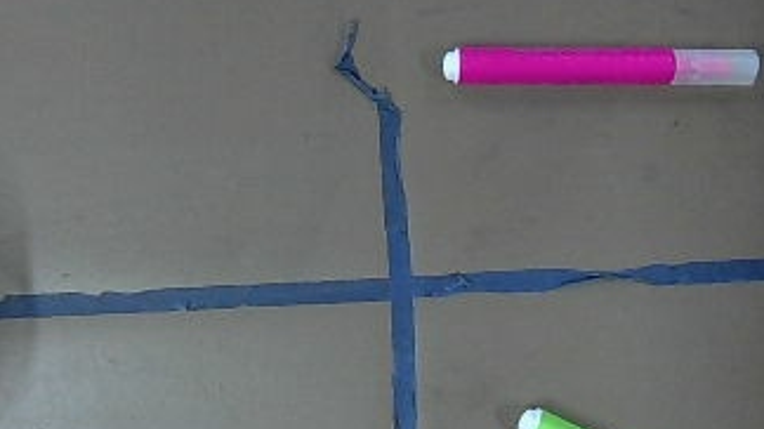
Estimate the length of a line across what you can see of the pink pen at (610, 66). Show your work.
Actual span ≈ 13.6 cm
Endpoints: (442, 66), (760, 66)
Span in pixels = 760 - 442 = 318 px
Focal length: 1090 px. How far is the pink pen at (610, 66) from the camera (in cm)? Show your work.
Depth = focal length · actual span / span in pixels = 1090 · 13.6 / 318 = 46.6 cm
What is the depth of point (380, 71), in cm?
47.7
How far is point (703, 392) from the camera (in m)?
0.481
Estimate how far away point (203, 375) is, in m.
0.481
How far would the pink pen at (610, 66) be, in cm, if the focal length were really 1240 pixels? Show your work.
Depth = focal length · actual span / span in pixels = 1240 · 13.6 / 318 = 53.0 cm
